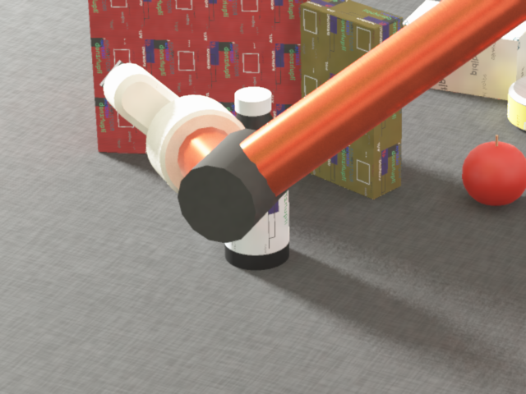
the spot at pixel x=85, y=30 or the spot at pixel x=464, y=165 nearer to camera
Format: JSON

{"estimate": "spot at pixel x=464, y=165"}

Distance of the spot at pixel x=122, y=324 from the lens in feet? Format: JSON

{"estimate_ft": 5.0}

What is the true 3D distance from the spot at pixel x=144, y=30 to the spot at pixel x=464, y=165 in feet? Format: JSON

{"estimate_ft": 1.1}

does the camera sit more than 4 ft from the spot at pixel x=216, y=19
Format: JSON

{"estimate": true}

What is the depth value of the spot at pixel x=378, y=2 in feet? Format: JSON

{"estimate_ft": 7.1}

